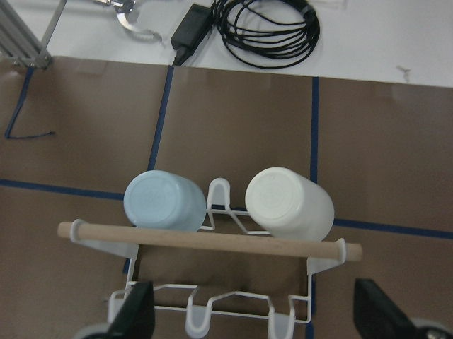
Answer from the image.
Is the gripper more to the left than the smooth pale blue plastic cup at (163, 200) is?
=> no
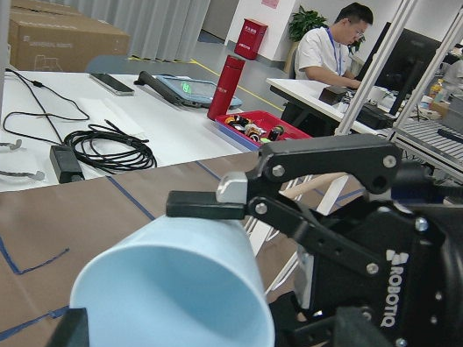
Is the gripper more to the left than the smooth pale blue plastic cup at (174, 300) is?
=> no
